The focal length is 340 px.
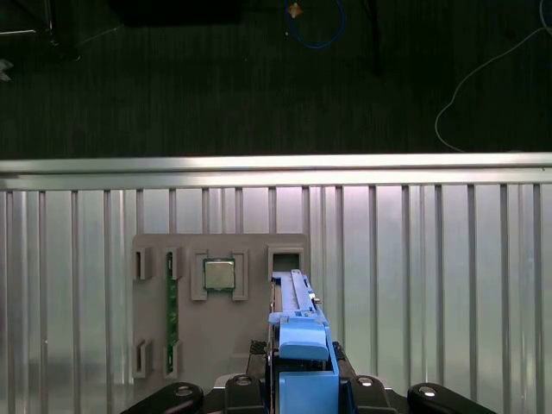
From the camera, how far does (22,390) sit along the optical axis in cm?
40.5

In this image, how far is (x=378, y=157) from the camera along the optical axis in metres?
0.41

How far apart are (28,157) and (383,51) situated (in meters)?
1.34

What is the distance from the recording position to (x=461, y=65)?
123.9 cm

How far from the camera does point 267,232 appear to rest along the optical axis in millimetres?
405

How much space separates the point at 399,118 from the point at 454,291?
3.138 ft

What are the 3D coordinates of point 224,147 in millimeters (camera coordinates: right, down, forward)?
(-183, -227, 1212)

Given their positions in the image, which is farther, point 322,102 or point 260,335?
point 322,102

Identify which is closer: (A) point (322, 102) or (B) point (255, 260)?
(B) point (255, 260)

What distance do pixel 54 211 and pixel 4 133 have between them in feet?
3.64

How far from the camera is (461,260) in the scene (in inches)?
16.00

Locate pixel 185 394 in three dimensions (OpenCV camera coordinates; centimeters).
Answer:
(-2.8, 5.6, 10.4)

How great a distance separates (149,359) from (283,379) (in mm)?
326

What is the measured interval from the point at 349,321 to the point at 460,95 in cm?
115.8

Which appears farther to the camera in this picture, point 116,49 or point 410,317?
point 116,49

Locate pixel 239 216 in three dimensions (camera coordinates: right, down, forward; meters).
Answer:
(-0.044, 0.007, 0.406)

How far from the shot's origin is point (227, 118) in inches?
47.72

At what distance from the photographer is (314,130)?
3.997ft

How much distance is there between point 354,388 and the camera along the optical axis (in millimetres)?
108

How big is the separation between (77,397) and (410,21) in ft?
4.72

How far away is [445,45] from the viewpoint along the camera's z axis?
1240mm
